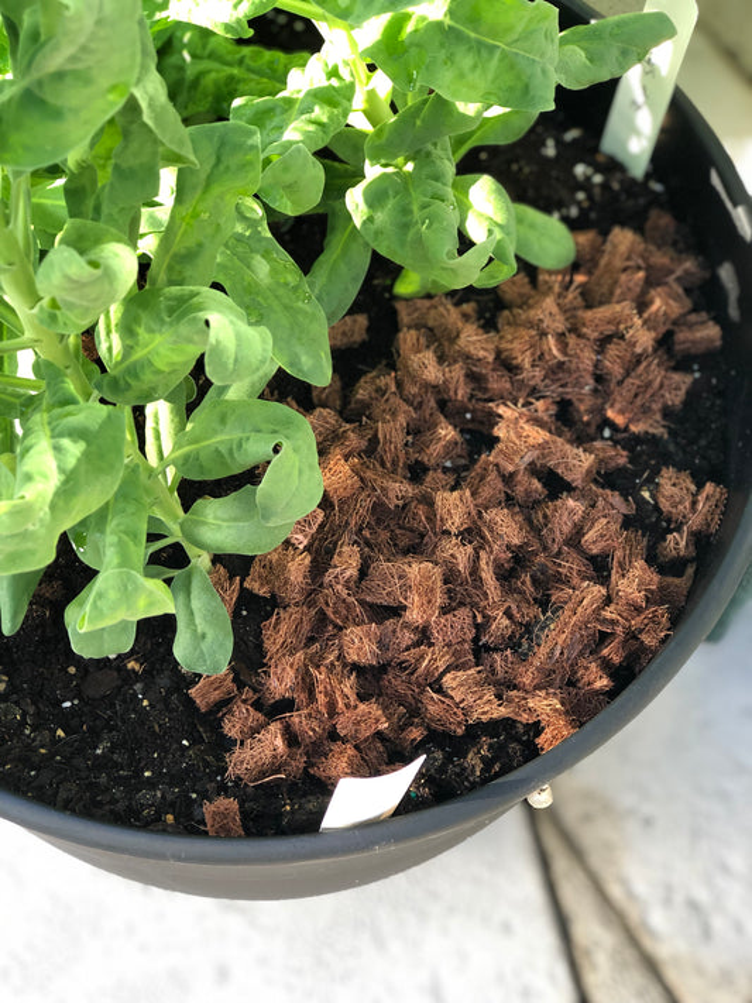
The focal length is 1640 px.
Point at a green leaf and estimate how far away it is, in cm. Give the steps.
Position in the image: (275, 296)
Edges: (239, 206), (325, 385)
Size in the image = sqrt((325 - 239)**2 + (385 - 206)**2) = 199 px
True size ~ 7.2 cm
Distance from the camera = focal length * true size / size in the image = 1640 * 7.2 / 199 = 59.3 cm
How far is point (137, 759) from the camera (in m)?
0.65
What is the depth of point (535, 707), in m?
0.65
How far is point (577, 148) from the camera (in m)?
0.81
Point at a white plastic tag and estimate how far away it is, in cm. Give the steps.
Position in the image: (368, 797)
Edges: (322, 823), (425, 758)
Size in the image = sqrt((425 - 322)**2 + (823 - 758)**2) = 122 px
True size ~ 4.4 cm
Distance from the camera = focal length * true size / size in the image = 1640 * 4.4 / 122 = 59.1 cm
